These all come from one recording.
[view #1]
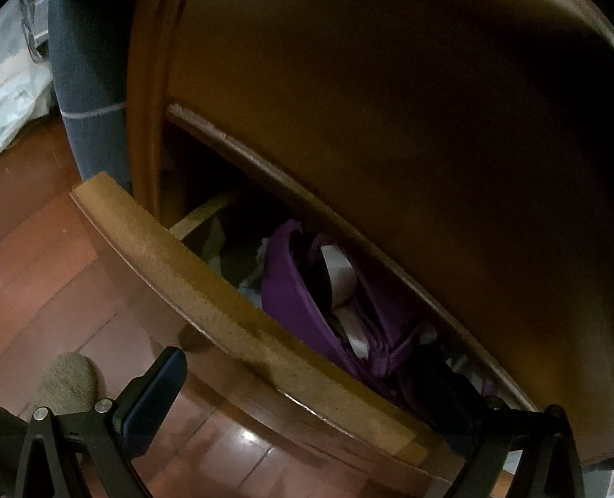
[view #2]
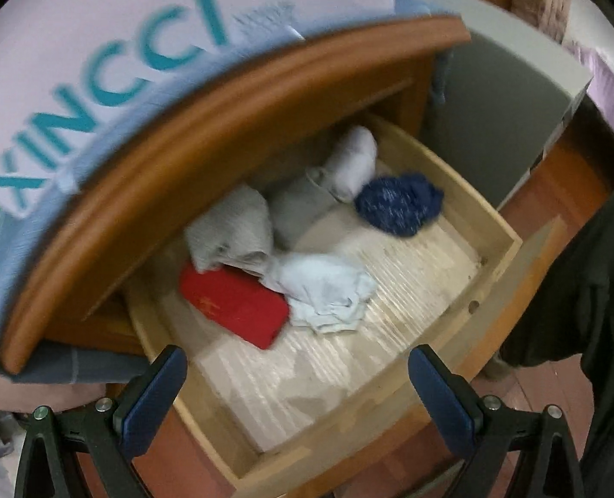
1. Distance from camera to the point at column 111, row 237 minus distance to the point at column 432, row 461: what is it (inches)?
-11.1 inches.
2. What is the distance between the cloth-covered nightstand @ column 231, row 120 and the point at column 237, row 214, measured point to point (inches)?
6.1 inches.
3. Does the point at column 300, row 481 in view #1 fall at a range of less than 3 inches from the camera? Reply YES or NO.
NO.
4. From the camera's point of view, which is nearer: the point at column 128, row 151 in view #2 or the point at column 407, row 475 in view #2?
The point at column 128, row 151 in view #2.
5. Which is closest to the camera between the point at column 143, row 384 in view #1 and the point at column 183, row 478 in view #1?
The point at column 143, row 384 in view #1.
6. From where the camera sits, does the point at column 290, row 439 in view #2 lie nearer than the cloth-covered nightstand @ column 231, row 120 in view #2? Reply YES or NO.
NO.
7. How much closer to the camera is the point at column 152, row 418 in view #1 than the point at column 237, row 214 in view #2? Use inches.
7.4 inches.
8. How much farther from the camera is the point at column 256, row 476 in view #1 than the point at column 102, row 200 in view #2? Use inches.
1.2 inches.
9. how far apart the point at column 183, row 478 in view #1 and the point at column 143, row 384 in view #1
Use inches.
4.0 inches.
